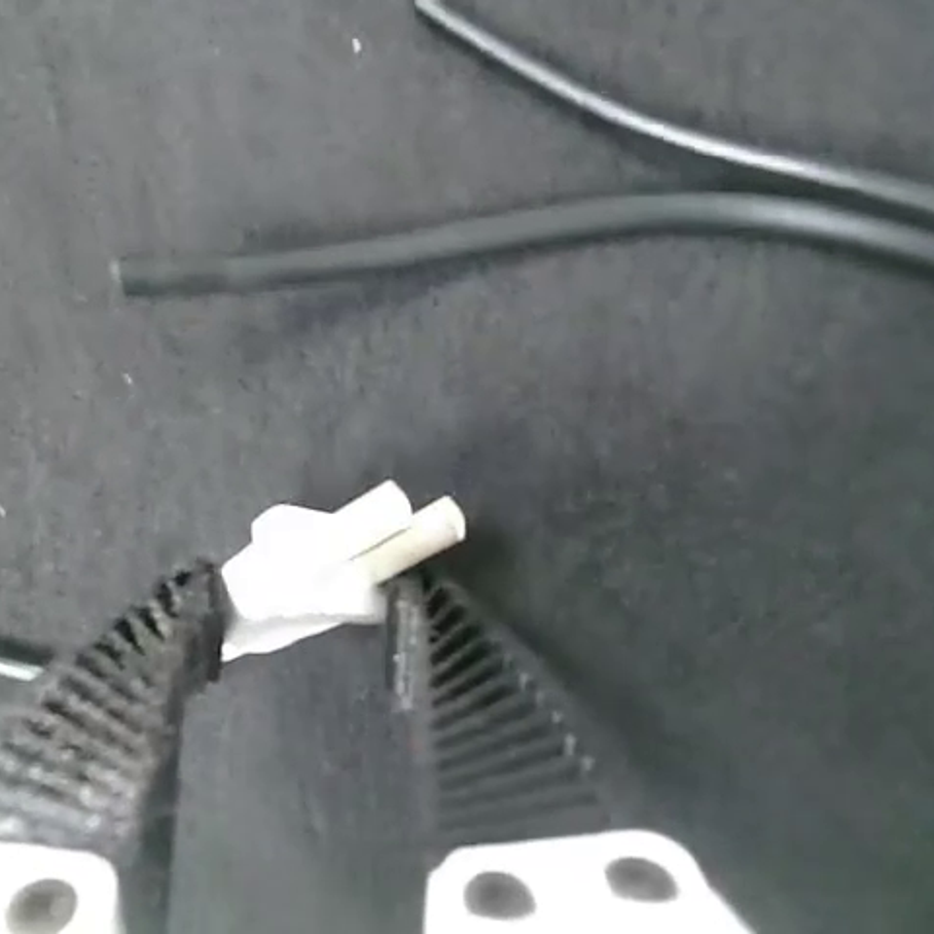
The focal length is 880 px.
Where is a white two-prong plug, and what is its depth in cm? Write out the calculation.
Pixel: (306, 578)
Opposite edges: (229, 588), (461, 538)
Span in pixels = √((461 - 229)² + (588 - 538)²) = 237 px
Real span ≈ 3.2 cm
Distance = focal length × real span / span in pixels = 880 × 3.2 / 237 = 11.9 cm
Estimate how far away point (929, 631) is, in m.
0.10
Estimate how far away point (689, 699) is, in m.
0.11
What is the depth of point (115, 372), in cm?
12.8
